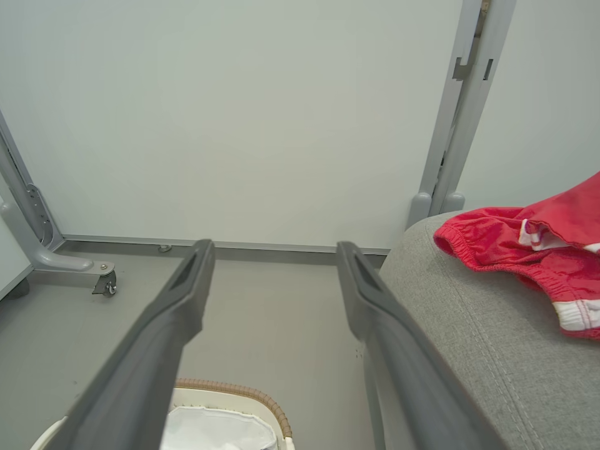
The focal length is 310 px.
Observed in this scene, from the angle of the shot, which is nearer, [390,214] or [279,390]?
[279,390]

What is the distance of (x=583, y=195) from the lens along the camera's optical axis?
0.909 ft

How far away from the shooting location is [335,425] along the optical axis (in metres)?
0.476

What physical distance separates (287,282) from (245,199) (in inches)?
8.69

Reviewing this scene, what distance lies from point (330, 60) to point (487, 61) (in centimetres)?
27.3

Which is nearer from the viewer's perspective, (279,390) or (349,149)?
(279,390)

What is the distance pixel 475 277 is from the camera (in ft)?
1.031

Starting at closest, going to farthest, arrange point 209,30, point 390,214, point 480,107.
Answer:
point 209,30, point 480,107, point 390,214

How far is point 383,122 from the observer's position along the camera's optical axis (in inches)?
23.99

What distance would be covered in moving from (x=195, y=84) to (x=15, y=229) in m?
0.509

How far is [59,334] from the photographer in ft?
1.959

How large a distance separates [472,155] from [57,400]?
35.62 inches

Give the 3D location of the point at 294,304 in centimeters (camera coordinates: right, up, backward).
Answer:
(-1.4, -17.4, -67.7)

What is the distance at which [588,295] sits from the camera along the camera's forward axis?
23.4 cm

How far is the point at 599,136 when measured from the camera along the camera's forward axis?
612 millimetres

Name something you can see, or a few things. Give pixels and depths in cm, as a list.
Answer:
- seat (490, 349): 26.0 cm

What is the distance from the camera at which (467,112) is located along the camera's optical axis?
603mm

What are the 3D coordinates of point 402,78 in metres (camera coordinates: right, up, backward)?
(0.182, 0.263, -0.569)
